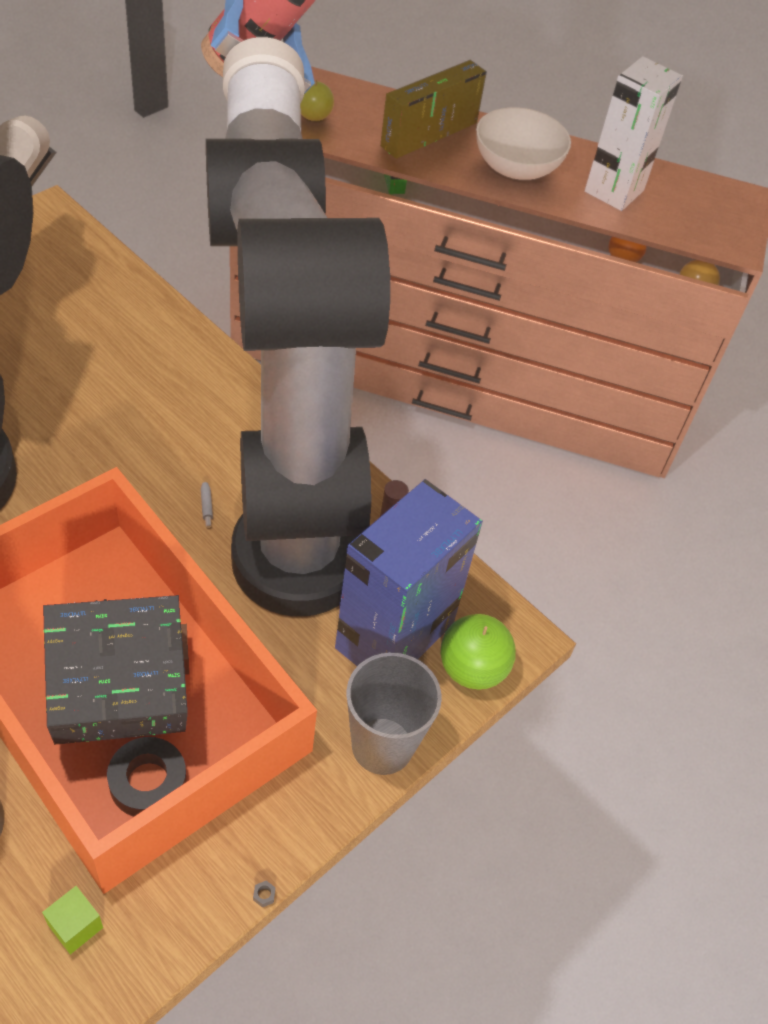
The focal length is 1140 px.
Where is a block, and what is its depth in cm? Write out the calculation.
Pixel: (73, 919)
Endpoints: (57, 900), (88, 939)
Apparent size = √((88 − 57)² + (939 − 900)²) = 50 px
Real size ≈ 3.8 cm
Distance from the camera = focal length × real size ÷ apparent size = 1140 × 3.8 ÷ 50 = 86.6 cm
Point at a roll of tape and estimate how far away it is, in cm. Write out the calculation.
Pixel: (137, 758)
Endpoints: (110, 793), (176, 749)
Apparent size = √((176 − 110)² + (793 − 749)²) = 79 px
Real size ≈ 6.1 cm
Distance from the camera = focal length × real size ÷ apparent size = 1140 × 6.1 ÷ 79 = 88.0 cm
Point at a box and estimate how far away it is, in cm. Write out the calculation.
Pixel: (406, 576)
Endpoints: (381, 653), (430, 482)
Apparent size = √((430 − 381)² + (653 − 482)²) = 178 px
Real size ≈ 15.1 cm
Distance from the camera = focal length × real size ÷ apparent size = 1140 × 15.1 ÷ 178 = 96.7 cm
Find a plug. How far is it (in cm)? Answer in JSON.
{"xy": [206, 504], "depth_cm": 109.6}
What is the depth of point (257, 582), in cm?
102.0
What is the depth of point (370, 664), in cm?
92.0
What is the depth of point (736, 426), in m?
2.271
